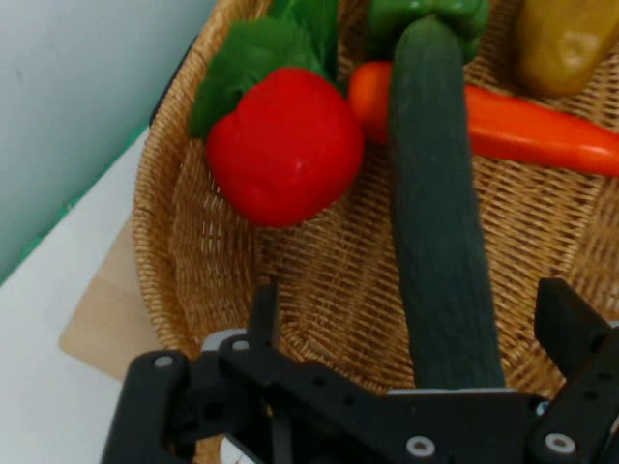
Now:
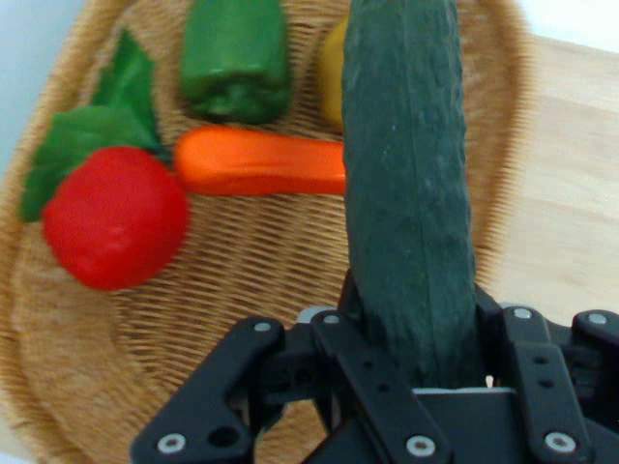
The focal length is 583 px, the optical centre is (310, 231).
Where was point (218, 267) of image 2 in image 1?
[373, 219]
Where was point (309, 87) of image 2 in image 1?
[492, 37]
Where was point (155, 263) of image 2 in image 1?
[320, 202]
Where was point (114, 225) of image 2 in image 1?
[294, 152]
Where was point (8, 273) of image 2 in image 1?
[170, 188]
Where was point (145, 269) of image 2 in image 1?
[310, 207]
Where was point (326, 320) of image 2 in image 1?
on the gripper
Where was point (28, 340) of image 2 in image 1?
[178, 265]
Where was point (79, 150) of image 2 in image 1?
[253, 66]
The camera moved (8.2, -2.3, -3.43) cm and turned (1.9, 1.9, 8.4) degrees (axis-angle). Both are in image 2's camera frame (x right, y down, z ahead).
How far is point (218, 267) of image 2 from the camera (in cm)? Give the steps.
In image 1: (373, 219)
Lens distortion: small
Without the rotation = (373, 219) rotated by (-1.9, -1.9, -8.4) degrees = (353, 231)
Shift in x = 353 - 218 = 135 px
Pixels from centre = 353 - 310 = 43 px
Depth = (focal length × move right - pixels from centre × move ahead) / shift = (583 × 8.2 - 43 × (-3.43)) / 135 = (4780.6 - (-147.49)) / 135 = 4928.09 / 135 = 36.5 cm
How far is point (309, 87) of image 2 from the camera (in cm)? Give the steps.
In image 1: (492, 37)
Lens distortion: small
Without the rotation = (492, 37) rotated by (-1.9, -1.9, -8.4) degrees = (441, 37)
Shift in x = 441 - 309 = 132 px
Pixels from centre = 441 - 310 = 131 px
Depth = (focal length × move right - pixels from centre × move ahead) / shift = (583 × 8.2 - 131 × (-3.43)) / 132 = (4780.6 - (-449.33)) / 132 = 5229.93 / 132 = 39.6 cm
